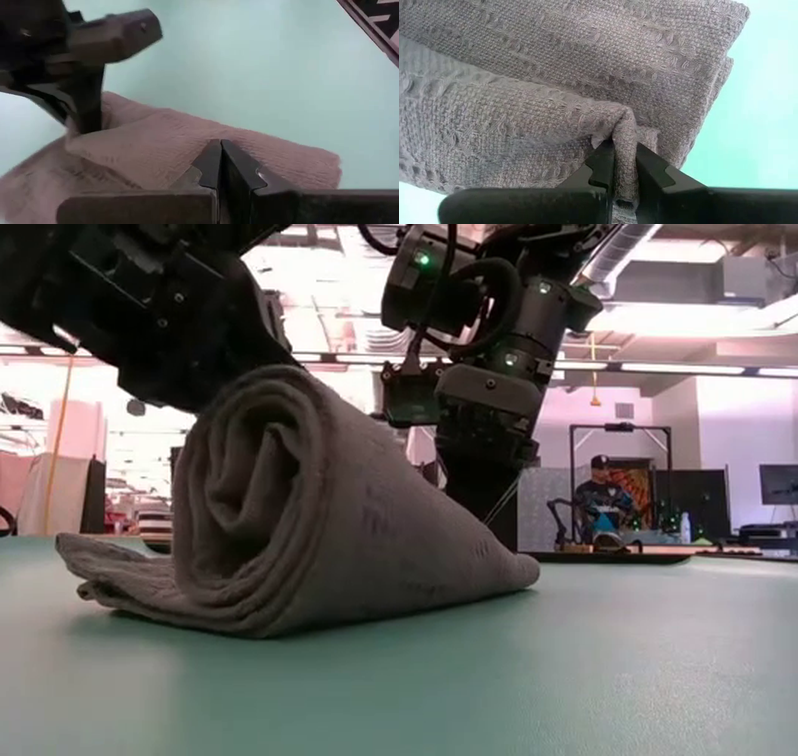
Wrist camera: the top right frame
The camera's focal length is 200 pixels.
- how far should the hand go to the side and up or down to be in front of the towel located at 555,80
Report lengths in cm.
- Left: 3.7 cm and up: 3.1 cm
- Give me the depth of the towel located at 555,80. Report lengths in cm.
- 11.9 cm
